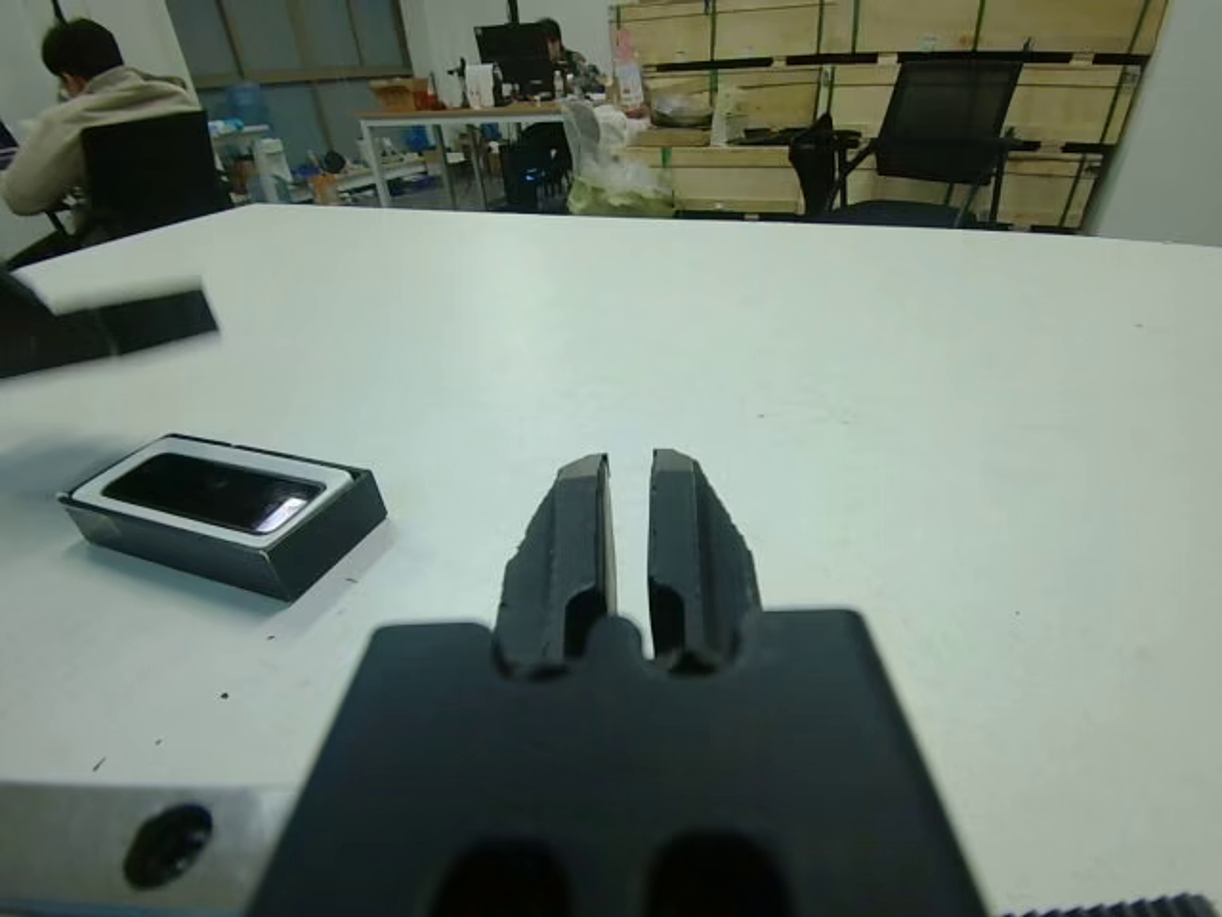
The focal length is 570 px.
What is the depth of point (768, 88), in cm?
257.1
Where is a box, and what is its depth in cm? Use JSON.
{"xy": [287, 556], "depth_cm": 18.1}
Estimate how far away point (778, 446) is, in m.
0.248
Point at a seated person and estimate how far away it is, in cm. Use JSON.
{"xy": [98, 98], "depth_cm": 160.4}
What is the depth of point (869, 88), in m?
2.261
